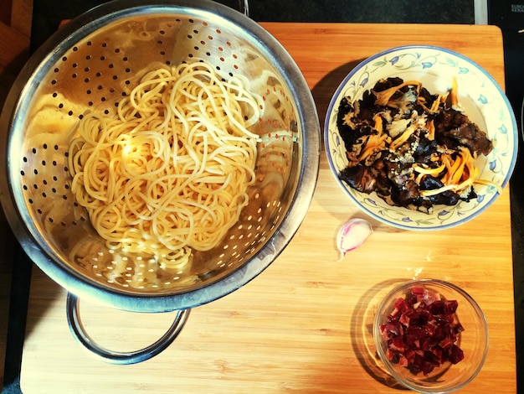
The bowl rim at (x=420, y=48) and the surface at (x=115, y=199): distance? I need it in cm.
I get 27.8 cm.
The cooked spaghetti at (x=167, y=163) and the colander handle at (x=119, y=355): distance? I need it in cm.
I get 16.0 cm.
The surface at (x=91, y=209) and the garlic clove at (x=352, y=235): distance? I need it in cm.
I get 21.7 cm.
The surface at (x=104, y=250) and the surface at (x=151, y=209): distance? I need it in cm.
I get 5.1 cm.
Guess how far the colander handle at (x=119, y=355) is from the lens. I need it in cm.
Its depth is about 54.2 cm.
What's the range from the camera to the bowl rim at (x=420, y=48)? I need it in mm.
About 564 mm from the camera.
